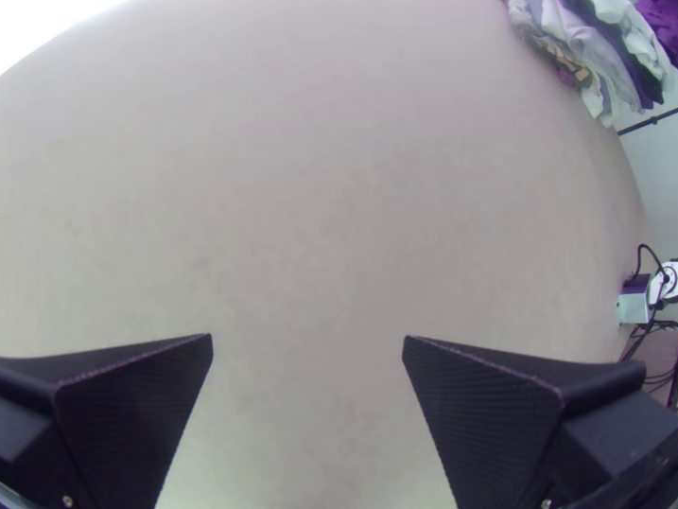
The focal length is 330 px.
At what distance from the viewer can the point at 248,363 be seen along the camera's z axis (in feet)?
0.719

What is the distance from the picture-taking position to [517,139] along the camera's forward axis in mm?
334

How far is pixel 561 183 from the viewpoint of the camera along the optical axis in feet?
1.165

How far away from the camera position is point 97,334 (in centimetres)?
18.6

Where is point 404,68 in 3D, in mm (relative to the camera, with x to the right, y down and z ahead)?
(71, -190, 292)

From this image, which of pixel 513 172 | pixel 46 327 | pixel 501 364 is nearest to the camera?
pixel 501 364

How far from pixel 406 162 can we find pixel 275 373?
205 millimetres

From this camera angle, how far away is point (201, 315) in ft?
0.699

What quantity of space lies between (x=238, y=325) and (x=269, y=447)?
0.100 meters

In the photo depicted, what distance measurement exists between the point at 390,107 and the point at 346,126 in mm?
52

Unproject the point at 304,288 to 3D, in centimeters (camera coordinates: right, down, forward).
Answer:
(-2.6, 2.5, 23.8)

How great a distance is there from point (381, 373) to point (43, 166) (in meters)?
0.333

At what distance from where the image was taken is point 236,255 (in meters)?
0.225

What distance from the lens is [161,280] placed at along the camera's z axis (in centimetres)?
20.6

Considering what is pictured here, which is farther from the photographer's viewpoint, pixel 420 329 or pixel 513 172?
pixel 513 172

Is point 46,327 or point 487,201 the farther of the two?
point 487,201

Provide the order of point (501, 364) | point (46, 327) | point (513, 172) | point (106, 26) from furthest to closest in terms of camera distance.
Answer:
point (513, 172)
point (106, 26)
point (46, 327)
point (501, 364)

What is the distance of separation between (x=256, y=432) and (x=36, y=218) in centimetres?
24.8

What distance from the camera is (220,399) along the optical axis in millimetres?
210

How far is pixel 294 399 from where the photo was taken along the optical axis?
0.226m

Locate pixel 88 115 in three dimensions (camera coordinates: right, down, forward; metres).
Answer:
(-0.206, -0.120, 0.196)

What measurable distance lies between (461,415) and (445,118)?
29.7cm

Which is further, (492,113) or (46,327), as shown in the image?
(492,113)
